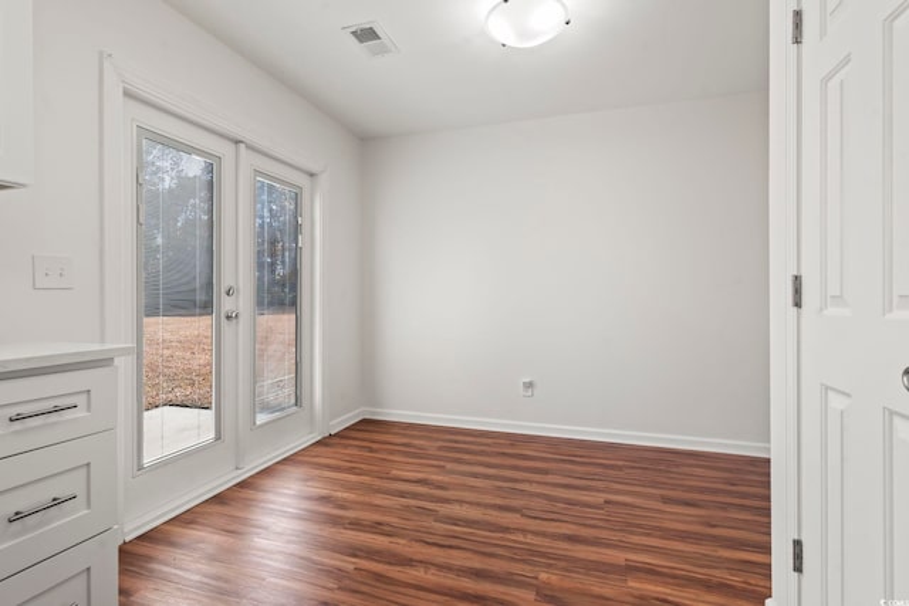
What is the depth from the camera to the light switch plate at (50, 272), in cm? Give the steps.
Edge pixels: (32, 273), (73, 273)
True span parallel to the image plane ~ 15.4 cm
Apparent span = 73 - 32 = 41 px
Focal length ~ 450 px
Depth = focal length * true span / apparent span = 450 * 15.4 / 41 = 169.0 cm
